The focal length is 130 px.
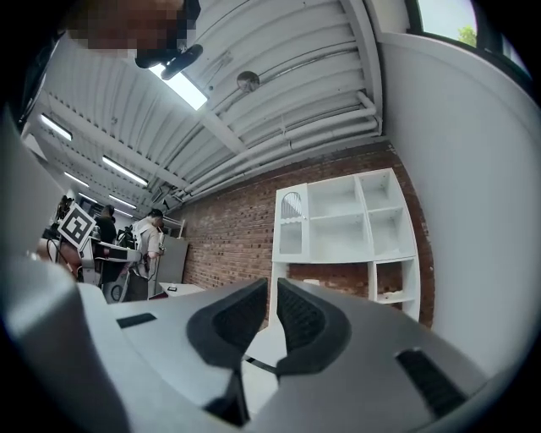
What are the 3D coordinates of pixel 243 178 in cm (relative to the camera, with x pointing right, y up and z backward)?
(-52.7, 63.9, -215.6)

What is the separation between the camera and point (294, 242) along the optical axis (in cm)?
94.3

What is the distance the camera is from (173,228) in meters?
3.142

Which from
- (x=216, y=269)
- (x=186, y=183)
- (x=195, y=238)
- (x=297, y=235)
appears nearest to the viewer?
(x=297, y=235)

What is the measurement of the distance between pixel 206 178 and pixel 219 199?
0.456m

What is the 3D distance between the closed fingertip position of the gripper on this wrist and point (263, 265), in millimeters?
1358

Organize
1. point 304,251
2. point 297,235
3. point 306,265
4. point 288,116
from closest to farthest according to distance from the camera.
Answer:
point 304,251, point 297,235, point 306,265, point 288,116

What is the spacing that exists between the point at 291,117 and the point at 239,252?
1.911 metres

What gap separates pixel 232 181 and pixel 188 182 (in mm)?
1596

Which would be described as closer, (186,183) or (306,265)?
(306,265)

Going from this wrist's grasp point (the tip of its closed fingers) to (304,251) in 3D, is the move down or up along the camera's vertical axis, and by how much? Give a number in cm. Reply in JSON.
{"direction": "down", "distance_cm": 20.4}

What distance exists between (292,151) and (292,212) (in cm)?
94.1

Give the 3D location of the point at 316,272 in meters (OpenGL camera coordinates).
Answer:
(0.392, -0.519, -1.066)

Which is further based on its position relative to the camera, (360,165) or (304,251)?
(360,165)

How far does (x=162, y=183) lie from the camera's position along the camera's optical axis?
117.46 inches

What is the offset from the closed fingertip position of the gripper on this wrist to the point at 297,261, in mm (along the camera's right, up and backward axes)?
(183, -277, -761)

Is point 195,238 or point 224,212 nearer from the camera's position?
point 224,212

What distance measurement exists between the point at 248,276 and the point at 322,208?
112.7cm

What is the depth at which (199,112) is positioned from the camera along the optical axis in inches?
46.63

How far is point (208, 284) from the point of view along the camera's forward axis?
168.6 centimetres

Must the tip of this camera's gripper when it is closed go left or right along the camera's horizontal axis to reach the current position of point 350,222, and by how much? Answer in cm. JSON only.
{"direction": "right", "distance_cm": 64.4}

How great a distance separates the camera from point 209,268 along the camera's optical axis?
180.1 centimetres

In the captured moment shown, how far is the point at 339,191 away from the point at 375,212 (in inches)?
16.22

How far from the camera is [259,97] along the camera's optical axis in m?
1.212

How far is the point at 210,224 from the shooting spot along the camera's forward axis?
218.2 cm

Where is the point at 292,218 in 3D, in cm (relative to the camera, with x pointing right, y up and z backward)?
(15.9, -2.6, -102.0)

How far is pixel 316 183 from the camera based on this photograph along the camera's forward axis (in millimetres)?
1042
